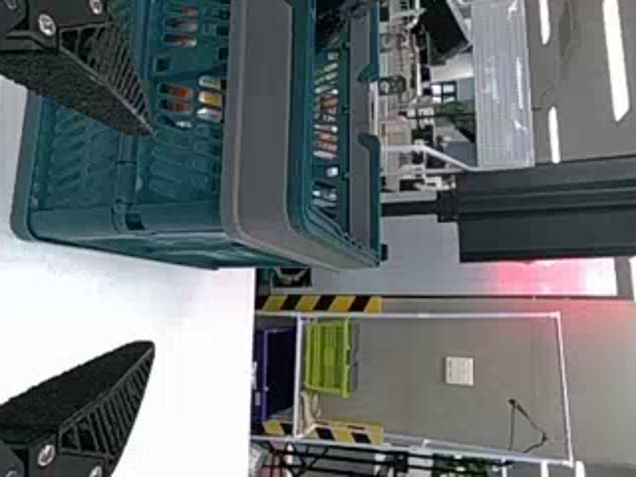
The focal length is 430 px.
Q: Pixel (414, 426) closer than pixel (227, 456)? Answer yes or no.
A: no
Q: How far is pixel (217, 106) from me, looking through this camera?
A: 1.0 feet
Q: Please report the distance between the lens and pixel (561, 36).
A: 14.3 feet
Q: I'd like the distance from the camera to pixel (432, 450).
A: 6.2 feet
